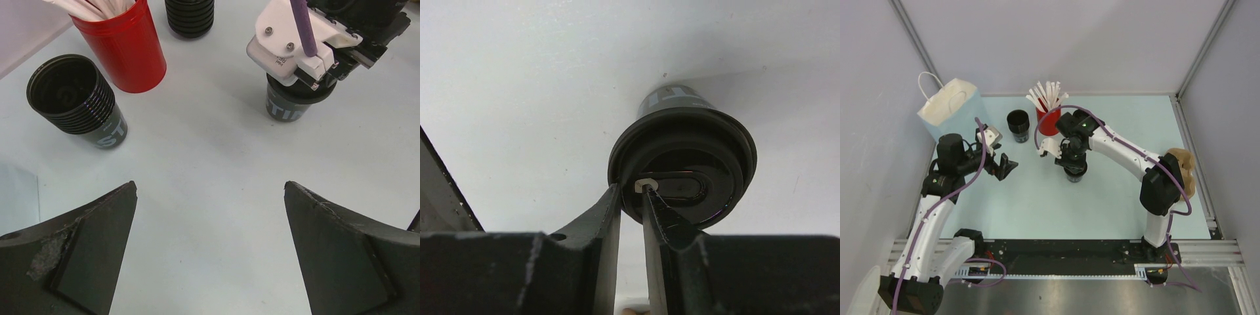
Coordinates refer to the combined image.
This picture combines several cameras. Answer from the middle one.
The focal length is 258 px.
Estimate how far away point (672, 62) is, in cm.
21.9
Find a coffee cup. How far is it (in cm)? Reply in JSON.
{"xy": [682, 155], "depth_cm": 13.7}
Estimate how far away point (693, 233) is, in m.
0.078
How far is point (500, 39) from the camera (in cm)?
21.1
